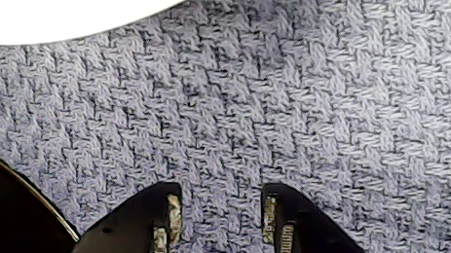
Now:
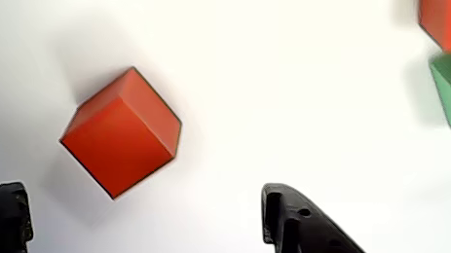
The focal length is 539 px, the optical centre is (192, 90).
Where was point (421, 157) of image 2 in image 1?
out of view
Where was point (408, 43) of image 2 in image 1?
out of view
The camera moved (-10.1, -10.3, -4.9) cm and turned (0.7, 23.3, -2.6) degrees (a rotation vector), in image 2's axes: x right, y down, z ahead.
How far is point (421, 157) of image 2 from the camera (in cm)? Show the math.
Same point in image 1: out of view, so can't triangulate
Depth ≈ 14.5 cm
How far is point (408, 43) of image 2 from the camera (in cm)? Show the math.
Same point in image 1: out of view, so can't triangulate
Depth ≈ 13.5 cm
